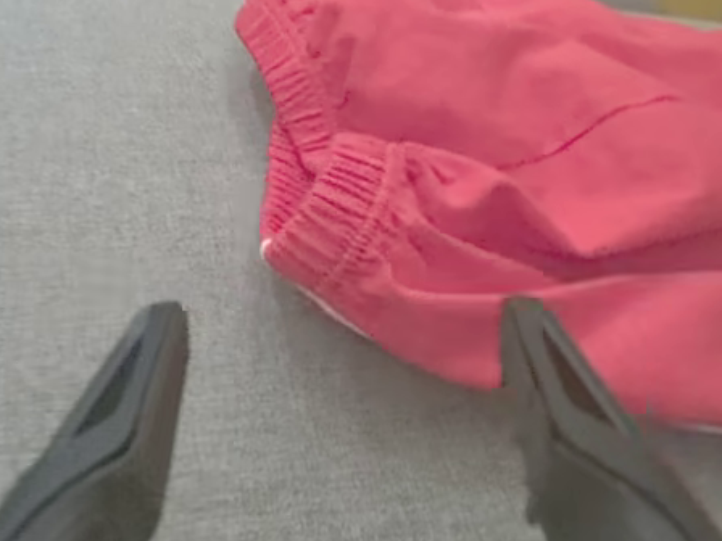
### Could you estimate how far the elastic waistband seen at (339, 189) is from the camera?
19.3 cm

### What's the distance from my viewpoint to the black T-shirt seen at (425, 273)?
not found

